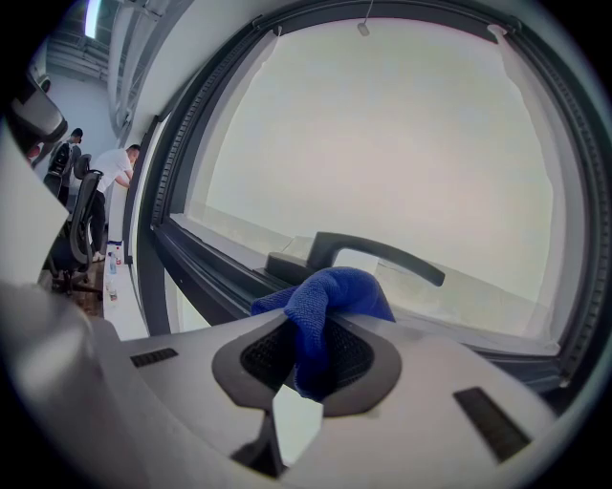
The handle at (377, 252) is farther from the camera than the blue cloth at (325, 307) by 3 cm.
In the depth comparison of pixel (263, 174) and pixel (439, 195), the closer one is pixel (439, 195).
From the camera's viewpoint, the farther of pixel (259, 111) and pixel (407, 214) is pixel (259, 111).
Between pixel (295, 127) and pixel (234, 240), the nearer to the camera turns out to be pixel (295, 127).
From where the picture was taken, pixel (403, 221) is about 14 cm away.
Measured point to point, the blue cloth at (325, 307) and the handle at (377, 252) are 7 cm apart.
